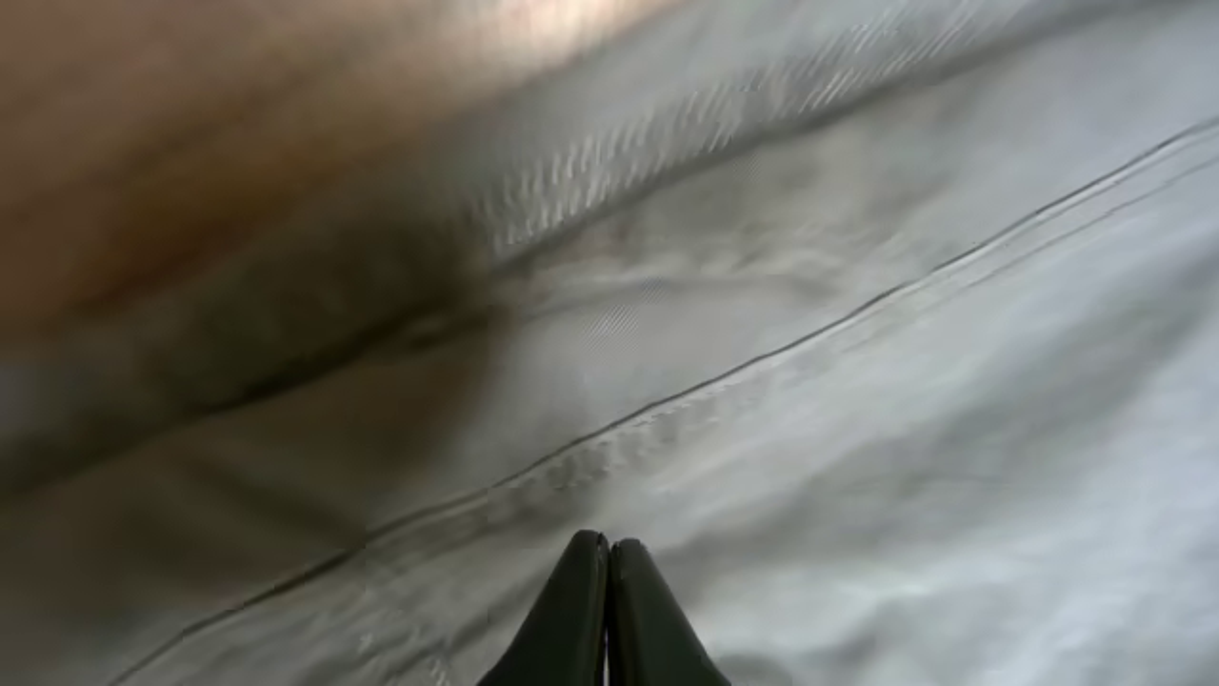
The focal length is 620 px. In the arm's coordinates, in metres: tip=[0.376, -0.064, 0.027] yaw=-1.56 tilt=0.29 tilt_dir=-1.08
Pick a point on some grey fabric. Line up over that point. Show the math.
Grey fabric: at (840, 374)
Going straight down, the gripper lands at: (563, 455)
Offset right in the picture ≈ 0.063 m
Offset up in the picture ≈ 0.011 m
Picture right, in the arm's axes = (cos(yaw), sin(yaw)) = (cos(-1.56), sin(-1.56)) = (0.011, -1.000)
Picture up, in the arm's axes = (-sin(yaw), cos(yaw)) = (1.000, 0.011)
Move = offset right × picture right + offset up × picture up = 0.063 × (0.011, -1.000) + 0.011 × (1.000, 0.011) = (0.012, -0.063) m
Goal = tip + move = (0.376, -0.064) + (0.012, -0.063) = (0.388, -0.127) m
Distance to move = √(0.012² + (-0.063)²) = 0.064 m
Lined up before the move (within 0.02 m)? 0.064 ≥ 0.02, so no
